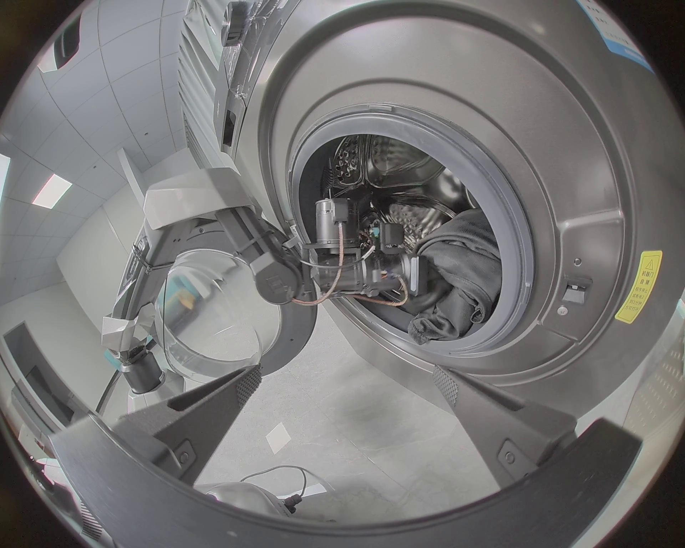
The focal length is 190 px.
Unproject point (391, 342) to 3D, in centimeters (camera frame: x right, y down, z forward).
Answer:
(9.8, 13.7, 35.2)

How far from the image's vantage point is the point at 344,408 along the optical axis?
0.520m

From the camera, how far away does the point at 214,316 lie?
36.5 centimetres

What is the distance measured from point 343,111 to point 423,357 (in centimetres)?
35.5

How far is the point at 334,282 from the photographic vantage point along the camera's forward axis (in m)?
0.220

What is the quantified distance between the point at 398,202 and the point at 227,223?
429 millimetres

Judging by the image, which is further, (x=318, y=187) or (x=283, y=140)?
(x=318, y=187)

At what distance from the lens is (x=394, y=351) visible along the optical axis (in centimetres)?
36.6

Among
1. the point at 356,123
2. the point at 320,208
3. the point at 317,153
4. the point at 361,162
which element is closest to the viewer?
the point at 356,123

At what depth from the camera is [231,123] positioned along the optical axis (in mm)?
229

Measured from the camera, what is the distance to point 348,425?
0.467 m

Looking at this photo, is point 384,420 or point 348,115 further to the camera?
point 384,420

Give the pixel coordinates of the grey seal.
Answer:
[518, 242]

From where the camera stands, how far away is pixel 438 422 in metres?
0.367

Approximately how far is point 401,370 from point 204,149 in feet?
9.098

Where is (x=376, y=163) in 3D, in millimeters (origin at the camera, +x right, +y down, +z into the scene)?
(89, -294, 445)

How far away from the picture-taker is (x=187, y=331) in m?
0.350

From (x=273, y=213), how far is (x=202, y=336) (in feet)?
1.116
